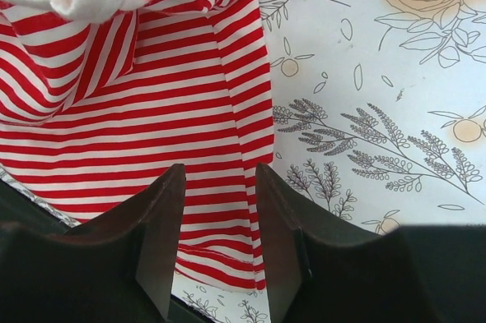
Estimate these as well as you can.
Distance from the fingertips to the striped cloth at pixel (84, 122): 10.6 cm.
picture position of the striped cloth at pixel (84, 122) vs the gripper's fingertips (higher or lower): Higher.
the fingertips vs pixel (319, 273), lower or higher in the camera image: Higher.
